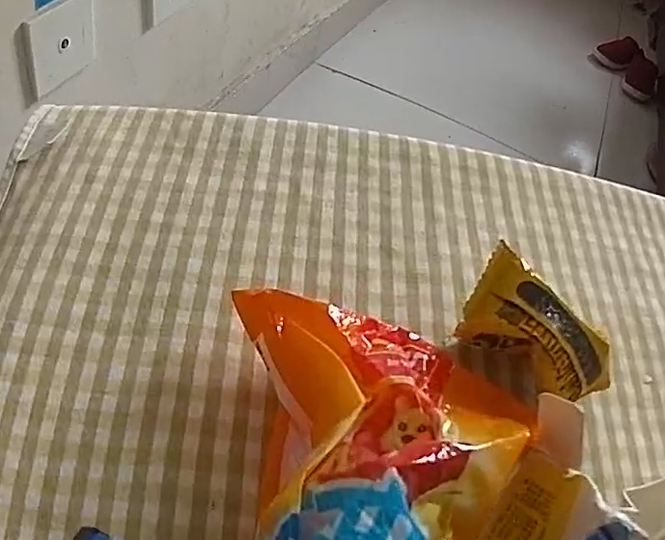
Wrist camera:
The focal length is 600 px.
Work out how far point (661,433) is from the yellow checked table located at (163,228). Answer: 8.8 inches
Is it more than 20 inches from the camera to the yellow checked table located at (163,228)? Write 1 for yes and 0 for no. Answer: 0
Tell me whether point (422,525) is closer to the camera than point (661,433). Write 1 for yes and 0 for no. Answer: 1
